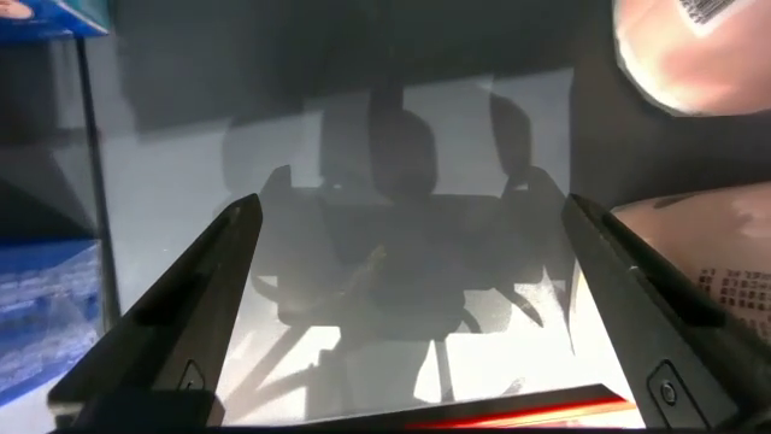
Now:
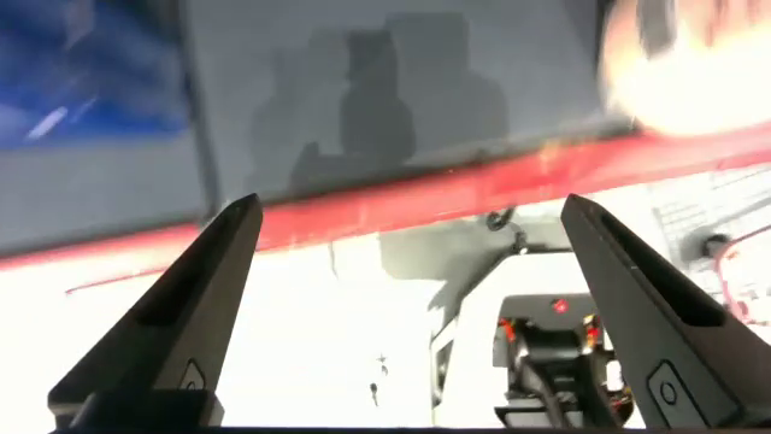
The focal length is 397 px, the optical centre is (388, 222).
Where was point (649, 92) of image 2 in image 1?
hidden
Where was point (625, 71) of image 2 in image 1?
hidden
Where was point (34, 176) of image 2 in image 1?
out of view
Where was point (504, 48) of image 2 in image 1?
[480, 269]
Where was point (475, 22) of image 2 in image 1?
[447, 235]
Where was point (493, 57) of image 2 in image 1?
[467, 278]
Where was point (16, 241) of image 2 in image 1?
out of view
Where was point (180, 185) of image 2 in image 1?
hidden
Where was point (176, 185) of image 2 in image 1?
hidden
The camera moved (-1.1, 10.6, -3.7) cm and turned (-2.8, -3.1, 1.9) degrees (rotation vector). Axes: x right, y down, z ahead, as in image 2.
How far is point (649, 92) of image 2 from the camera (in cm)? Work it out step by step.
In image 1: hidden, so can't triangulate
Estimated depth ~ 18.6 cm
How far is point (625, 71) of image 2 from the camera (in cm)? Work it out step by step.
In image 1: hidden, so can't triangulate
Estimated depth ~ 18.3 cm
